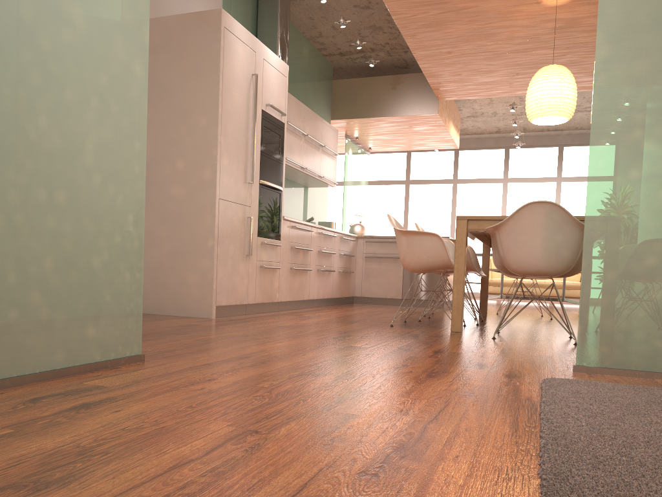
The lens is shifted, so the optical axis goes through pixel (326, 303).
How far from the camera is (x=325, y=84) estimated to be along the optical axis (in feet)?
26.5

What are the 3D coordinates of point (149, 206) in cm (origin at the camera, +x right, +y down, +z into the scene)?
(-138, -76, 445)

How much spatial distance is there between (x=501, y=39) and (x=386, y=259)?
2836 millimetres

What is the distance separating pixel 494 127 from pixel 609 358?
9.90m

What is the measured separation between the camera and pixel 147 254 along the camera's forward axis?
4474 mm

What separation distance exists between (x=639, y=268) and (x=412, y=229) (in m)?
10.2

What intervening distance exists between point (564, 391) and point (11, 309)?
1710mm

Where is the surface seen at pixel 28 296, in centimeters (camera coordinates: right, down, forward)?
(-89, -2, 171)

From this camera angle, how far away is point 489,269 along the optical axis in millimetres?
5825

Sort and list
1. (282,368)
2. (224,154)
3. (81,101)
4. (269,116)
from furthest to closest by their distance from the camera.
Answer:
1. (269,116)
2. (224,154)
3. (282,368)
4. (81,101)

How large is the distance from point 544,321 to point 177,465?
498cm

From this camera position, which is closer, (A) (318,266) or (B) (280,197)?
(B) (280,197)

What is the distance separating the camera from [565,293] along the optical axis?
9.67 meters

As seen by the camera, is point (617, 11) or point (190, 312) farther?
point (190, 312)

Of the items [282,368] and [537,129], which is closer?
[282,368]

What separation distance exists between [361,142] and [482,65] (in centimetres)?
338

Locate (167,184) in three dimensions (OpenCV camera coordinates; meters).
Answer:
(-1.23, -0.92, 4.39)

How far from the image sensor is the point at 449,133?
8828 millimetres

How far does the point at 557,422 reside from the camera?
1.42 metres

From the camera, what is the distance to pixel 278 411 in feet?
4.94

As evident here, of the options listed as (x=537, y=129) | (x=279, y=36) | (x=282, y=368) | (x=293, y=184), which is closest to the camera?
(x=282, y=368)

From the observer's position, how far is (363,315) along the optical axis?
5.32 m

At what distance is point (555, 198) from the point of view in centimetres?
1139
